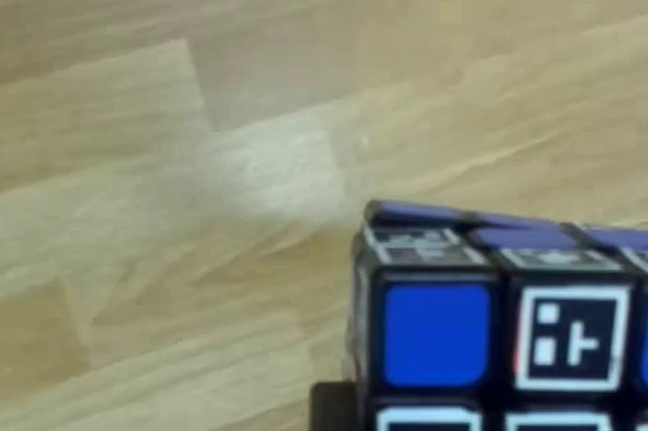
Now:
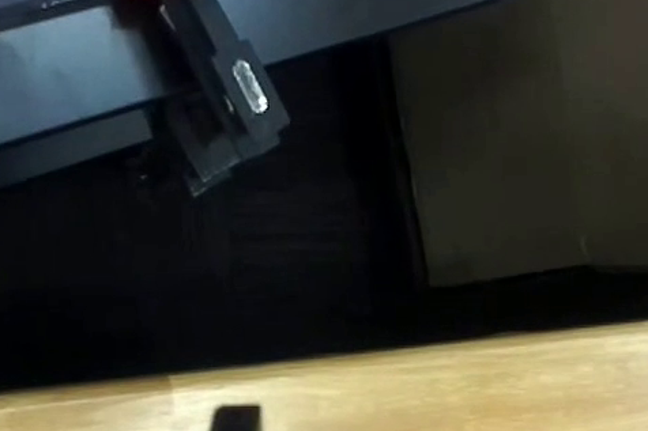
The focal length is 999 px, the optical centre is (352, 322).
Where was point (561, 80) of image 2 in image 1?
out of view
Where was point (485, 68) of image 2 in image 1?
out of view
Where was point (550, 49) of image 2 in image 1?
out of view
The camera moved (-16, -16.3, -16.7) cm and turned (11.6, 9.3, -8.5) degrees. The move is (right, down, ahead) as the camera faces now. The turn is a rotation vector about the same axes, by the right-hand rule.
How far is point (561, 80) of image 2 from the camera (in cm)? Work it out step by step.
Match in image 1: out of view, so can't triangulate
Depth ≈ 87.1 cm
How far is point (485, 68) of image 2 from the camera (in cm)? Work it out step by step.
Match in image 1: out of view, so can't triangulate
Depth ≈ 97.7 cm
